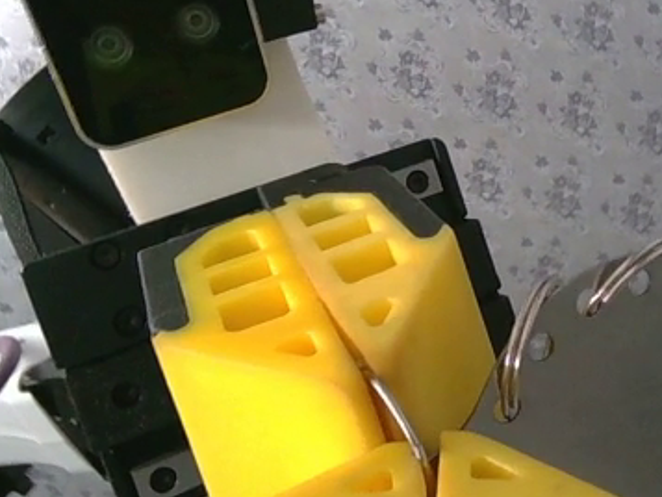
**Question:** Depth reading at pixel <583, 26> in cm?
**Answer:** 67.1 cm

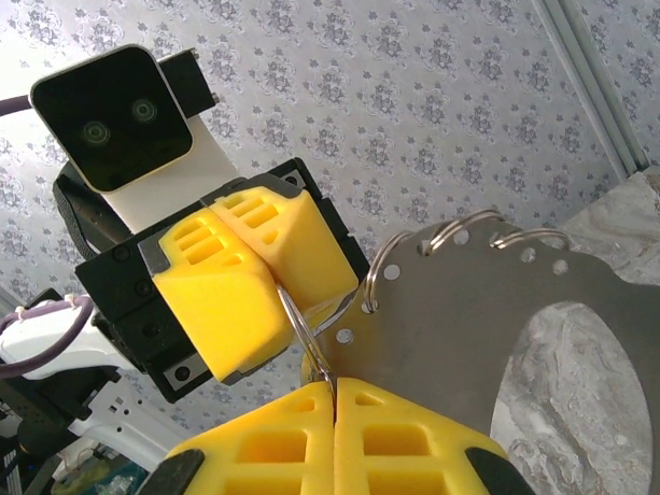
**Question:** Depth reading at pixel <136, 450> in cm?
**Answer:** 45.6 cm

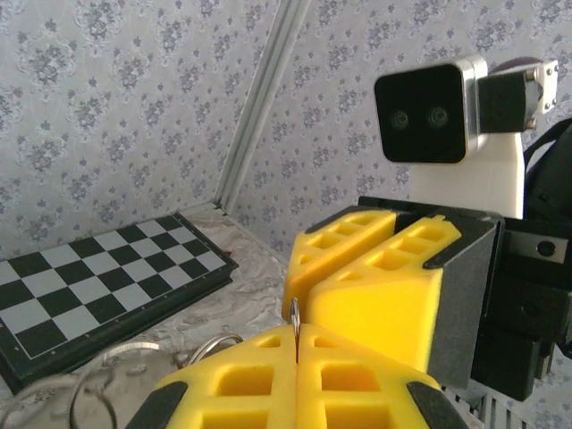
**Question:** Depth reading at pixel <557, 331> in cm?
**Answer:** 12.4 cm

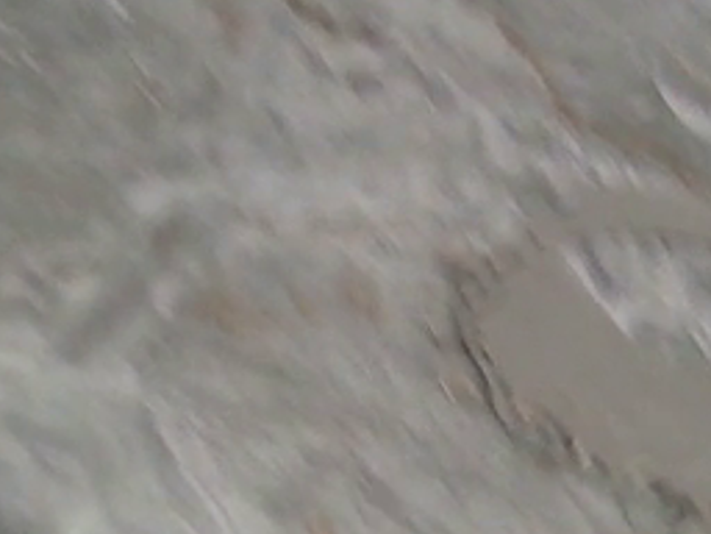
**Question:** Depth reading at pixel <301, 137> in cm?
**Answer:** 37.2 cm

